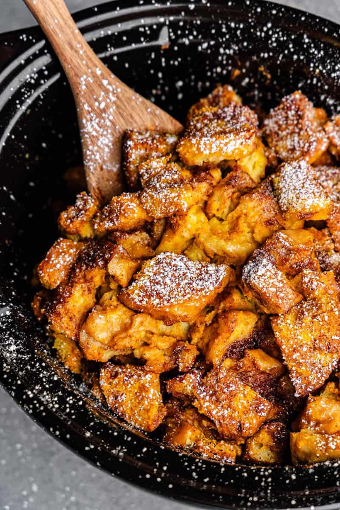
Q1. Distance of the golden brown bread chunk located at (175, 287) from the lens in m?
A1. 0.39 meters.

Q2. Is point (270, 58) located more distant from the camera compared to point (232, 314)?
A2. Yes.

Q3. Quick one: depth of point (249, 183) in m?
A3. 0.42 meters.

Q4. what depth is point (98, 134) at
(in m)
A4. 0.44 meters.

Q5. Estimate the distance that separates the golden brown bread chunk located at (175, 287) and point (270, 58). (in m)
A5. 0.16 meters.

